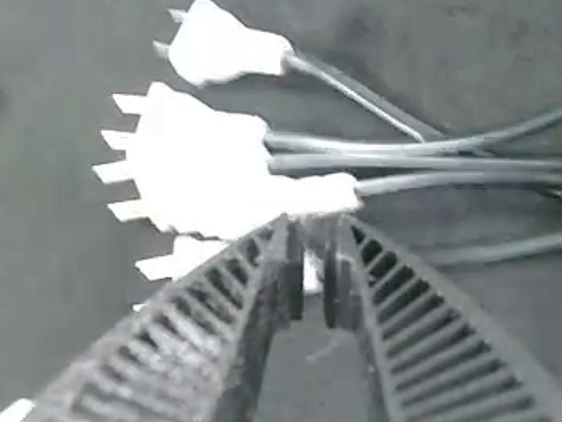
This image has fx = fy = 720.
Q: Checking: how far is pixel (452, 23) from my camera right now?
A: about 0.193 m
Q: How far into the scene is pixel (171, 351), counting from the camera?
A: about 0.099 m
Q: What's the camera's distance to pixel (190, 360)?
A: about 0.098 m
Q: Let me know the depth of pixel (322, 408).
A: about 0.184 m
Q: Length of the straight line joining pixel (247, 182) and pixel (365, 3)?
A: about 0.063 m
Q: Estimate the distance that separates pixel (452, 23) and pixel (322, 408).
A: about 0.108 m
